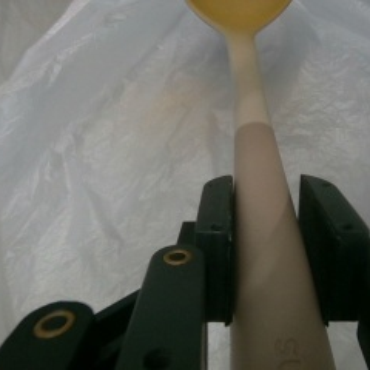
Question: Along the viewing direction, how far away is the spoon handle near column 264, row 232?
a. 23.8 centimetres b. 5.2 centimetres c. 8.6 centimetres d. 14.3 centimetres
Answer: c.

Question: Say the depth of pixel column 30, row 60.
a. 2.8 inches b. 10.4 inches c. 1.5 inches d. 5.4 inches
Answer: b.

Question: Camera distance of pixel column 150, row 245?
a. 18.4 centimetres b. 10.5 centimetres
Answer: a.

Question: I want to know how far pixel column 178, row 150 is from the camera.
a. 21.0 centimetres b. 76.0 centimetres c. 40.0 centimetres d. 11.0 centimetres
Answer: a.

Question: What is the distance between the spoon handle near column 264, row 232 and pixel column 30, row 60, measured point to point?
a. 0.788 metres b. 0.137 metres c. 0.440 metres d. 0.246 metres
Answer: d.

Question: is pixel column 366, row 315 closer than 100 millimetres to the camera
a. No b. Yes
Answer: b.

